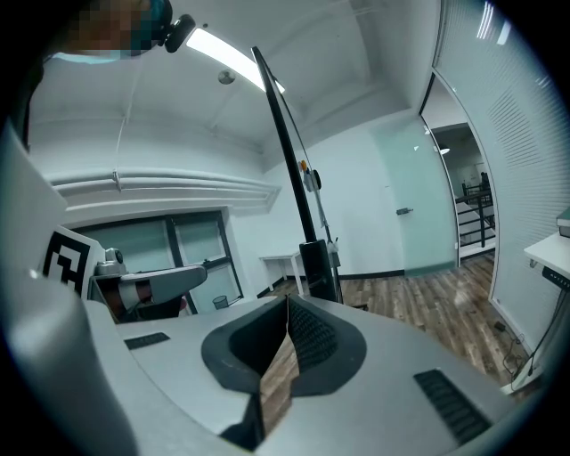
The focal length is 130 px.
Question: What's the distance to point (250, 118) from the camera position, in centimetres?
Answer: About 213.1 cm.

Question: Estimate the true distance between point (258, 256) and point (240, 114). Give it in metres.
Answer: About 2.749 m.

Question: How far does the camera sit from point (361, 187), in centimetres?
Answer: About 190.8 cm.

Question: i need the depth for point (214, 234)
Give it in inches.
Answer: About 88.5 in.

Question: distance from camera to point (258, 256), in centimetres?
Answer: About 257.8 cm.

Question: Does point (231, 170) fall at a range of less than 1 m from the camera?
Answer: No.

